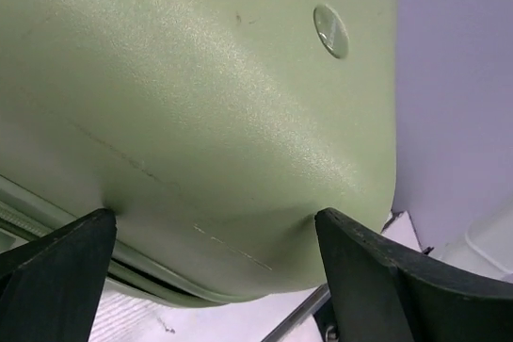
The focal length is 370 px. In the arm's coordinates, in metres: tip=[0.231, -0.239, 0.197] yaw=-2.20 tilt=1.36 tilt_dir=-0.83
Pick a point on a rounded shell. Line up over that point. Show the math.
Rounded shell: pixel (208, 83)
Where the gripper would land: (215, 211)
Error right in the picture: about -0.030 m
Error up in the picture: about 0.031 m
Picture right, in the arm's axes = (cos(yaw), sin(yaw)) = (cos(-2.20), sin(-2.20)) = (-0.589, -0.808)
Picture up, in the arm's axes = (-sin(yaw), cos(yaw)) = (0.808, -0.589)
Move = error right * picture right + error up * picture up = -0.030 * (-0.589, -0.808) + 0.031 * (0.808, -0.589) = (0.043, 0.006) m
Target = tip + move = (0.231, -0.239) + (0.043, 0.006) = (0.274, -0.233) m
Length of the move = sqrt(0.043^2 + 0.006^2) = 0.043 m
Lined up to begin with (within 0.02 m)? 0.043 >= 0.02, so no
